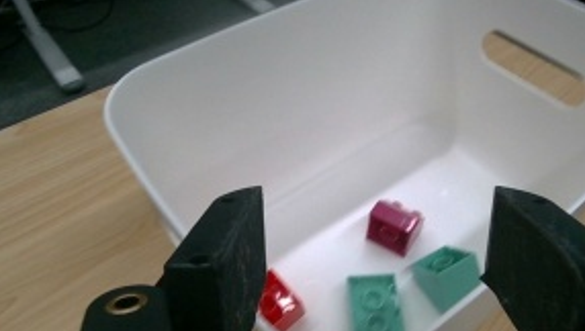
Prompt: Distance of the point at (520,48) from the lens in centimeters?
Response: It's roughly 49.1cm from the lens.

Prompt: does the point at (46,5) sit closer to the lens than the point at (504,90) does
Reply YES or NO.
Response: NO

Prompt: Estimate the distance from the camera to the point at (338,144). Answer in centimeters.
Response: It's roughly 35.8cm from the lens.

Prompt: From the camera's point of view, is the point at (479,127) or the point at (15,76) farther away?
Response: The point at (15,76) is further.

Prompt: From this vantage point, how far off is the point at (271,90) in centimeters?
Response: Depth: 28.6cm.

